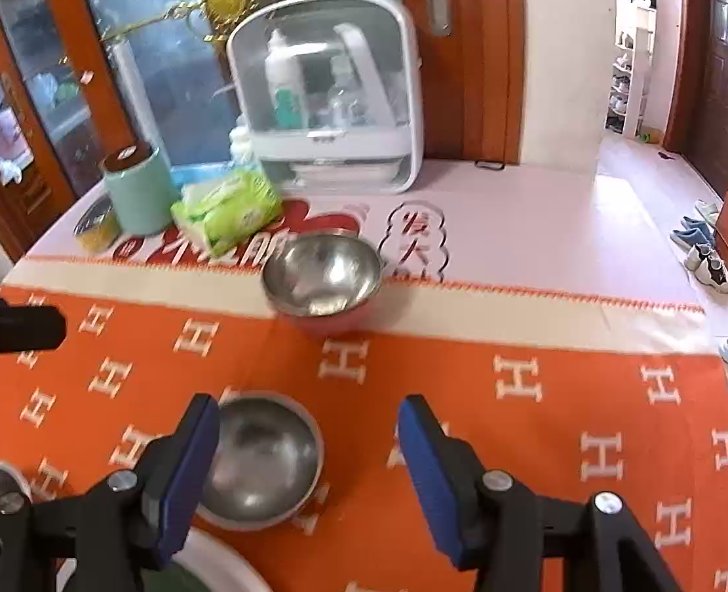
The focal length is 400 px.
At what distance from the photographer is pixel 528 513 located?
0.231 feet

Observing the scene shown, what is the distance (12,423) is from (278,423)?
368mm

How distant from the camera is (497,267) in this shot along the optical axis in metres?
0.469

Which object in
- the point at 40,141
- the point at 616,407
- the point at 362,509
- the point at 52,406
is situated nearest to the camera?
the point at 362,509

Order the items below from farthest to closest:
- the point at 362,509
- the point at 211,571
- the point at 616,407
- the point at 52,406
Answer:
1. the point at 52,406
2. the point at 616,407
3. the point at 362,509
4. the point at 211,571

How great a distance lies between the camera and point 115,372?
0.391 metres

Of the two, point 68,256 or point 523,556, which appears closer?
point 523,556

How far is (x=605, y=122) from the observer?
559 millimetres

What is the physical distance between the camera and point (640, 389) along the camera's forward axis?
0.333 metres

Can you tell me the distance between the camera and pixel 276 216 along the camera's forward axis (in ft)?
1.880

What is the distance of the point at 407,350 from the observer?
1.299ft

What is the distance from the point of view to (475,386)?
360 millimetres

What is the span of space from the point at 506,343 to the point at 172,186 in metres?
0.532

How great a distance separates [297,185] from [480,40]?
1.242 ft

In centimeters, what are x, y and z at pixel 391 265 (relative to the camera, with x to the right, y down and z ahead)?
(3.4, -3.6, 48.3)

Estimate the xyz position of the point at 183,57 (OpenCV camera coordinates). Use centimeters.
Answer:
(-32.4, -45.6, 60.2)

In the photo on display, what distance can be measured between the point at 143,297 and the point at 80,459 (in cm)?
23.5

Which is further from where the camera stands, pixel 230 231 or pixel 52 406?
pixel 230 231

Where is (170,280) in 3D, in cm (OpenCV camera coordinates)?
(-26.1, -2.1, 49.6)

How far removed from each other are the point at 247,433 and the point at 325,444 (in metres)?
0.071

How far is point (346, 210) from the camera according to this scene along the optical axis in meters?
0.577

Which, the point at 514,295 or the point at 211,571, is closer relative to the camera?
the point at 211,571

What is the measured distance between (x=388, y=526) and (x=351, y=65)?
53.6 cm
